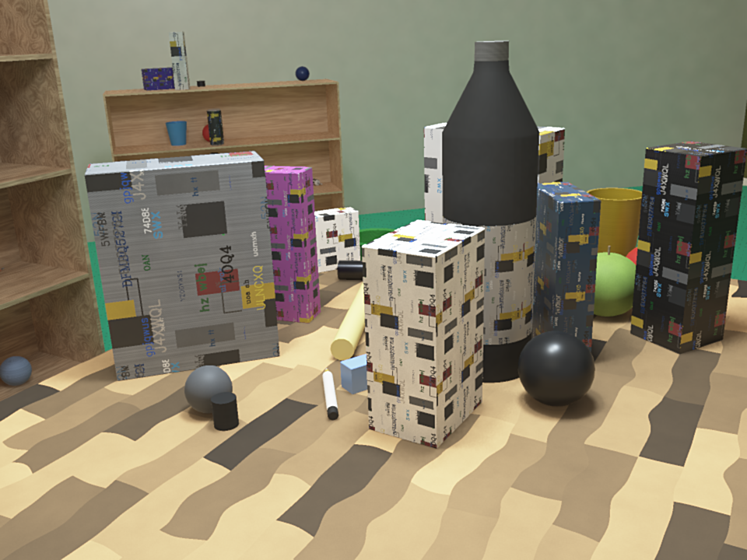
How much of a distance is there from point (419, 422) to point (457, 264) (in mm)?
133

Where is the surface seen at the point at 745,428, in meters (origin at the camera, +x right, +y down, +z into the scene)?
(0.309, 0.123, 0.618)

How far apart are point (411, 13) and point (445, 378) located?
3867 mm

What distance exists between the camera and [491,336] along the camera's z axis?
0.696 m

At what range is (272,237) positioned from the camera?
85.0cm

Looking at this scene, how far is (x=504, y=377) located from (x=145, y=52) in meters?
3.591

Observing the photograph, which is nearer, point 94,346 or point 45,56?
point 45,56

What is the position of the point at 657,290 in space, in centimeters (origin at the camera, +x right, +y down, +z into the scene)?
(29.3, 1.1, 76.6)

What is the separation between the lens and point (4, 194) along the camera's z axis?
182.8 cm

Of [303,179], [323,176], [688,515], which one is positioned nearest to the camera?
[688,515]

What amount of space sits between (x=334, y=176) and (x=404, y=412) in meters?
2.528

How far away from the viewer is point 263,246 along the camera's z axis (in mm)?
744

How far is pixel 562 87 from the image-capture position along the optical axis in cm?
452.0

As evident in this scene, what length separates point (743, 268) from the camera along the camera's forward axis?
3230 mm

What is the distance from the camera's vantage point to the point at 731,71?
481.7cm

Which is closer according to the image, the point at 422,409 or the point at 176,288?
the point at 422,409

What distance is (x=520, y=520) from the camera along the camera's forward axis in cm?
51.3

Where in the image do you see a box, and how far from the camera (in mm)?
[184,261], 725 mm
